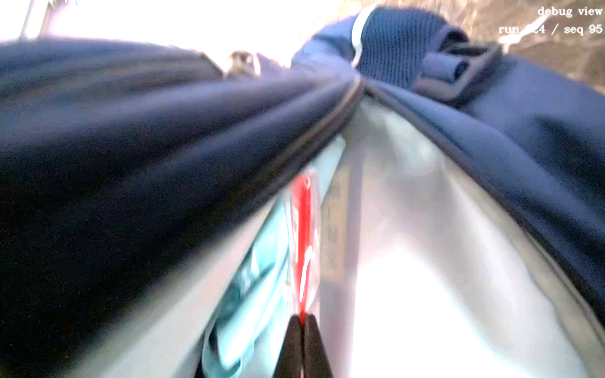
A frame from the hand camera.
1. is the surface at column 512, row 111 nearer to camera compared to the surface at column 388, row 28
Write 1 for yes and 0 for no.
1
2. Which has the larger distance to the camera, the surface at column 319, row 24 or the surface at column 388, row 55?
The surface at column 319, row 24
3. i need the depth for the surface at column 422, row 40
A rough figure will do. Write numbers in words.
Six inches
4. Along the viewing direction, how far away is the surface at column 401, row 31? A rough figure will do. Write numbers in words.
Six inches
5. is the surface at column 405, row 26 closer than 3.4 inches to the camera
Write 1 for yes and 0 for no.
0
